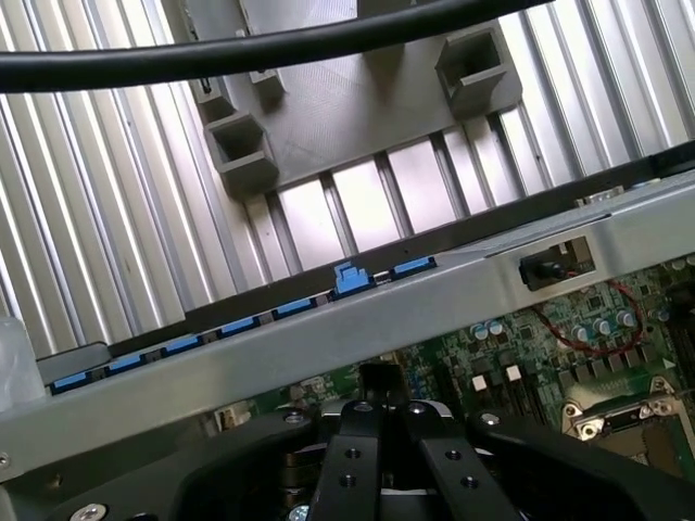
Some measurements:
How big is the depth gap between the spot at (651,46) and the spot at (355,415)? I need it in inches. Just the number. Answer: 6.7
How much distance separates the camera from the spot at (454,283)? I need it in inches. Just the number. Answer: 4.6
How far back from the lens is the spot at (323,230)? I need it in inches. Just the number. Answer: 11.4
